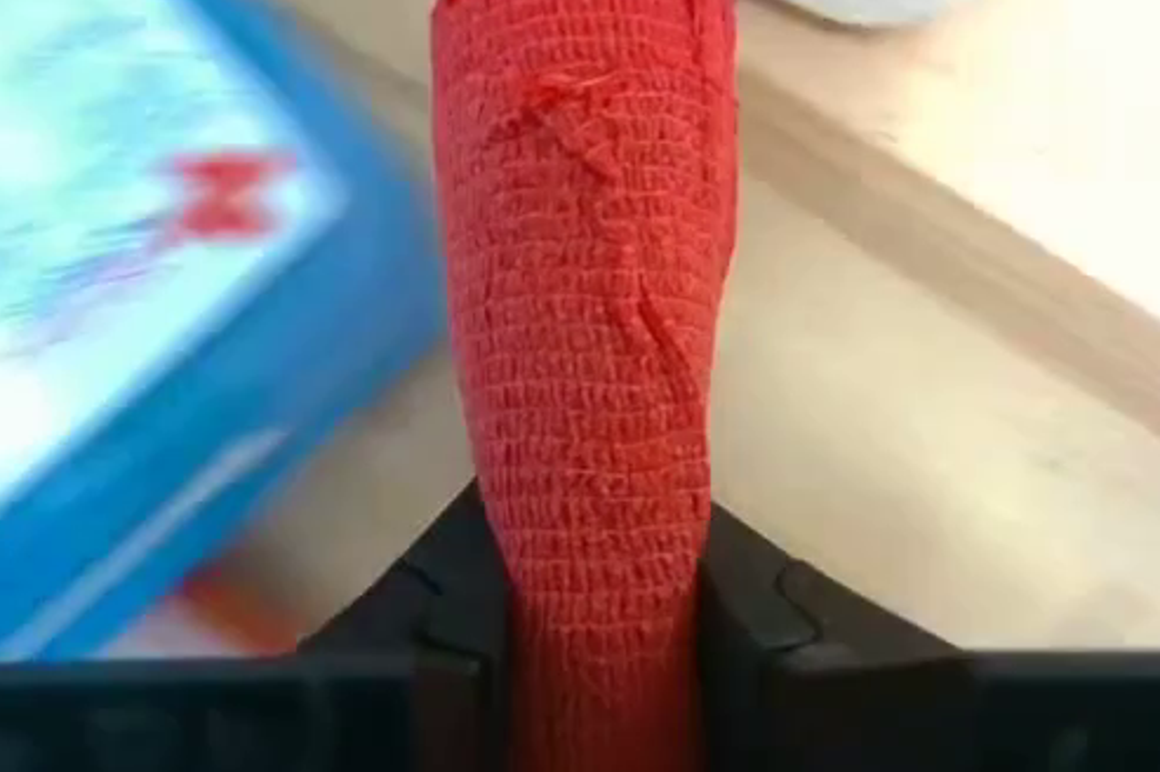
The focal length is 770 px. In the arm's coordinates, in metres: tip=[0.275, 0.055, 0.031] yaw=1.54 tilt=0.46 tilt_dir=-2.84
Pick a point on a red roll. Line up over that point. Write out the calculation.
Red roll: pixel (582, 309)
Spot straight below the gripper: (593, 510)
Offset right in the image ≈ 0.001 m
Offset up in the image ≈ 0.023 m
Image right, in the arm's axes = (cos(yaw), sin(yaw)) = (cos(1.54), sin(1.54)) = (0.031, 1.000)
Image up, in the arm's axes = (-sin(yaw), cos(yaw)) = (-1.000, 0.031)
Move = offset right × image right + offset up × image up = 0.001 × (0.031, 1.000) + 0.023 × (-1.000, 0.031) = (-0.023, 0.002) m
New position = tip + move = (0.275, 0.055) + (-0.023, 0.002) = (0.252, 0.057) m
Length of the move = √((-0.023)² + 0.002²) = 0.023 m
Lined up to begin with (within 0.02 m)? 0.023 ≥ 0.02, so no
